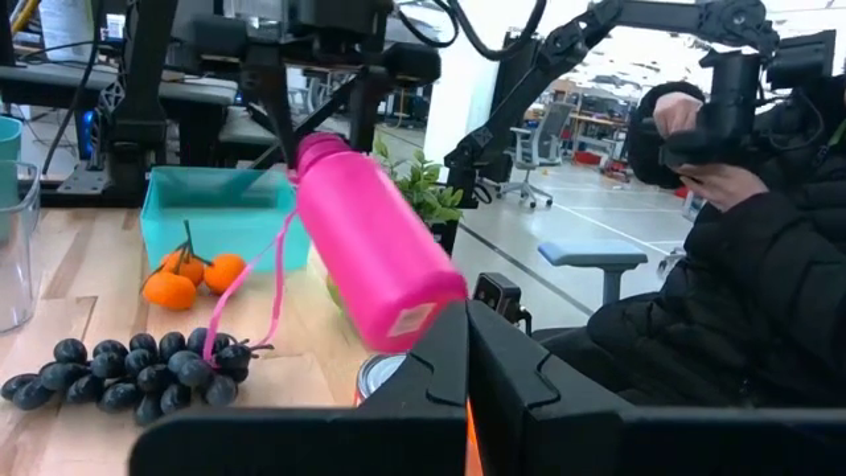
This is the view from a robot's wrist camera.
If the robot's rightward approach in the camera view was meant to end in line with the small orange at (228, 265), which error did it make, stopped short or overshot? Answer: overshot
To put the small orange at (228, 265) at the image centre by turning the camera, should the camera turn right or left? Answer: left
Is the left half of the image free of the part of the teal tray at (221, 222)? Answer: no
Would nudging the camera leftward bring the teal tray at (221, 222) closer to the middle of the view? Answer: yes
